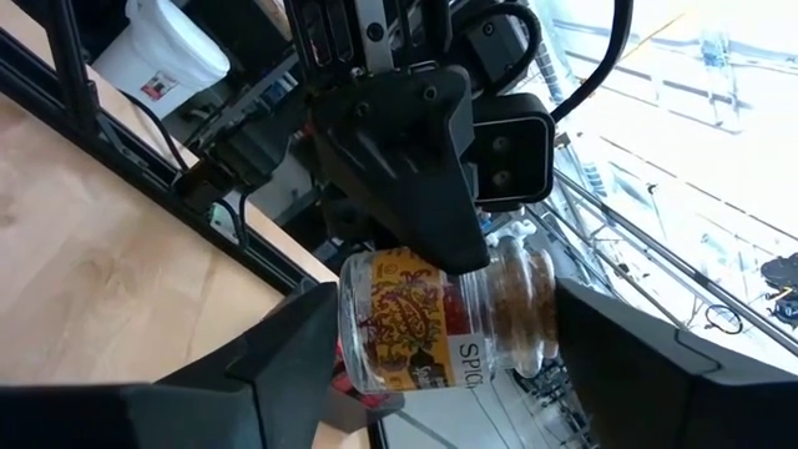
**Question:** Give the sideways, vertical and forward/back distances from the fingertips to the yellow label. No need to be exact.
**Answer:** left 9 mm, down 7 mm and back 11 mm

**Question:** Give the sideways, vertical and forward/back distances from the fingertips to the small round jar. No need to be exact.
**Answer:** left 1 mm, down 3 mm and back 11 mm

